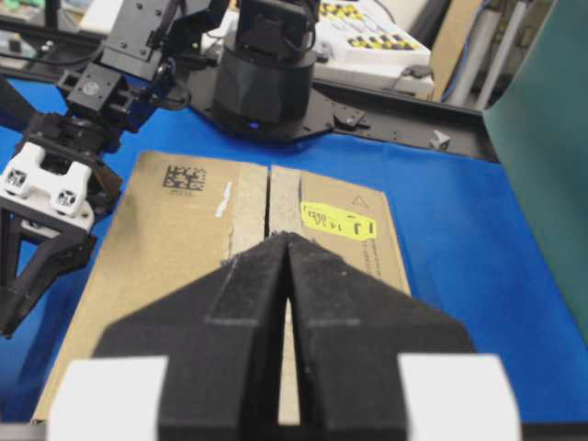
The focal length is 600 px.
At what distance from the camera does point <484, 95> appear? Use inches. Approx. 112.1 in.
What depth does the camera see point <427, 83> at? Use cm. Approx. 122.1 cm.
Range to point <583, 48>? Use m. Approx. 0.726 m.
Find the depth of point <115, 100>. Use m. Approx. 0.424 m.
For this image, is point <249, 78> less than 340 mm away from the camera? No.
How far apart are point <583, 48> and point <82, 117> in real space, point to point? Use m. Approx. 0.607 m.
